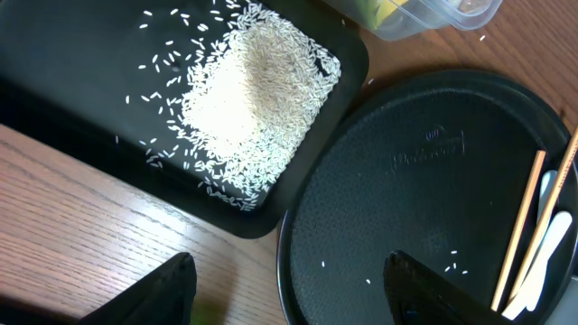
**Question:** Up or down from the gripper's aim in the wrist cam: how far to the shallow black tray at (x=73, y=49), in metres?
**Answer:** Move 0.052 metres up.

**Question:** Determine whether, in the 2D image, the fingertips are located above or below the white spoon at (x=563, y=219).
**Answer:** The fingertips appear below the white spoon at (x=563, y=219) in the 2D image.

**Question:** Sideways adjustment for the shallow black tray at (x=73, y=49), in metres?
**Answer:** 0.170 metres left to line up with the shallow black tray at (x=73, y=49).

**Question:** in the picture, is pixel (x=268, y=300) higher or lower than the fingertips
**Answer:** Pixel (x=268, y=300) is lower in the picture.

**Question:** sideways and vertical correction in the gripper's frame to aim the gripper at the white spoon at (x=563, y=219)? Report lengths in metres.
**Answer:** Aligning the claw with the white spoon at (x=563, y=219) in the gripper's frame takes 0.317 metres right and 0.136 metres down.

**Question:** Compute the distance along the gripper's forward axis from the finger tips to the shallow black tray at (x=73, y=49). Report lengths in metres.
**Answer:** It's 0.173 metres.

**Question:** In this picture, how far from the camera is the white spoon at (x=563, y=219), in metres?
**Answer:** Roughly 0.338 metres from the viewpoint.

